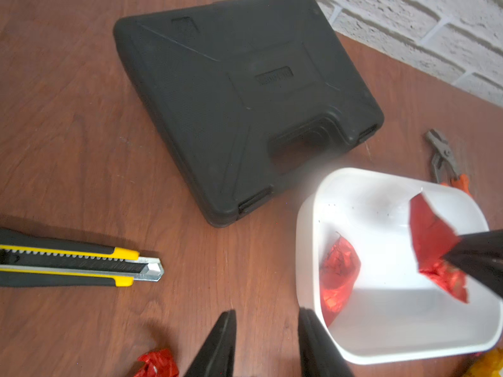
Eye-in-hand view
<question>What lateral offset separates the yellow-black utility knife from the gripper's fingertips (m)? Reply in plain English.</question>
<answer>My estimate is 0.168 metres to the left.</answer>
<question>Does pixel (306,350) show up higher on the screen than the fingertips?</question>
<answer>No.</answer>
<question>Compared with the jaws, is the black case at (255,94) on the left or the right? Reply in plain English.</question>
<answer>Confirmed: left.</answer>
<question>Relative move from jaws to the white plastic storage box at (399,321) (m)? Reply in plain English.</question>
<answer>To get to the white plastic storage box: 0.160 metres to the right, 0.160 metres down and 0.106 metres forward.</answer>
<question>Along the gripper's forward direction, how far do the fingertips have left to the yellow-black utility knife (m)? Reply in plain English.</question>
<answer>That'd be 0.070 metres.</answer>
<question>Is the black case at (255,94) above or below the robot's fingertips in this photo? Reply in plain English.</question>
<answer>In the photo, the black case at (255,94) is above the robot's fingertips.</answer>
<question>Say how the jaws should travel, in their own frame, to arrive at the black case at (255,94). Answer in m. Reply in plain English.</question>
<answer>The hand-frame displacement from the fingertips to the black case at (255,94) is 0.013 metres to the left, 0.076 metres up and 0.164 metres forward.</answer>
